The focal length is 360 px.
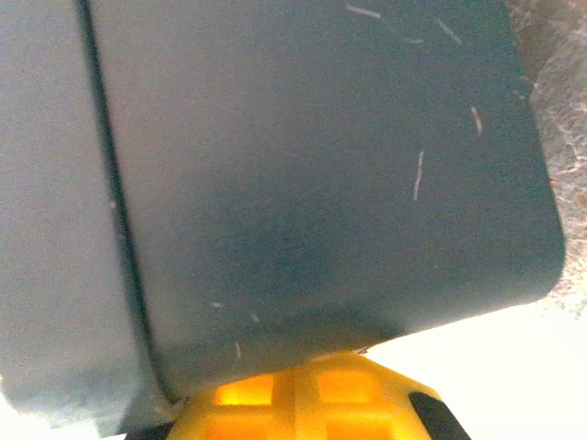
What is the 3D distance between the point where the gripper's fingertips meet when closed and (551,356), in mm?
71

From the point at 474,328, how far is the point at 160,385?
117mm

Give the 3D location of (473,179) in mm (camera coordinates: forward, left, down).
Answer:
(65, -32, -7)

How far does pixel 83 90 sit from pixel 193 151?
0.02 metres

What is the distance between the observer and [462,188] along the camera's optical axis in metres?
0.06

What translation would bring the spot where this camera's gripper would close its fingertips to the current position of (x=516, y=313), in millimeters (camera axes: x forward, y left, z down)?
(13, -66, -6)

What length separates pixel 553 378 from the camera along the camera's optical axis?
0.337 ft

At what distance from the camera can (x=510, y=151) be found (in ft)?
0.22

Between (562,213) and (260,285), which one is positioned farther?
(562,213)

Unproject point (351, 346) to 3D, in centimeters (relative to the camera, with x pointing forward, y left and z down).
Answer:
(6.5, -1.0, 2.3)

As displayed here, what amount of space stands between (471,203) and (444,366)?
0.434 feet

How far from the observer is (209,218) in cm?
5.5

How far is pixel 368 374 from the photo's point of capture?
7.1 centimetres

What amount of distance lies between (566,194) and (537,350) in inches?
2.10

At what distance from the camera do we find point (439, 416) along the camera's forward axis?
0.188 ft

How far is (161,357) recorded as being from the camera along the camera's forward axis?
54mm

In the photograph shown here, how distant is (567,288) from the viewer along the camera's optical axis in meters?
0.09

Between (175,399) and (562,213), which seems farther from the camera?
(562,213)

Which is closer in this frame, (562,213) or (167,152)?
(167,152)

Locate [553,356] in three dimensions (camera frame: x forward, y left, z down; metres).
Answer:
(0.099, -0.072, 0.039)

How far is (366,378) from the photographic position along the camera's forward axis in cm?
7.1

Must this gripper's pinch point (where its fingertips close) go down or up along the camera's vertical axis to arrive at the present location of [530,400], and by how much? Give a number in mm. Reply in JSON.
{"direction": "down", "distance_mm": 25}

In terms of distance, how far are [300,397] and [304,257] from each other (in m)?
0.03

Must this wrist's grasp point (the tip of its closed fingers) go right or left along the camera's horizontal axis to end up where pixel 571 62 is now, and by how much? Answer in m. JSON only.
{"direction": "right", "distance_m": 0.050}

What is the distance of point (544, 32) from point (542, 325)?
7.5 cm
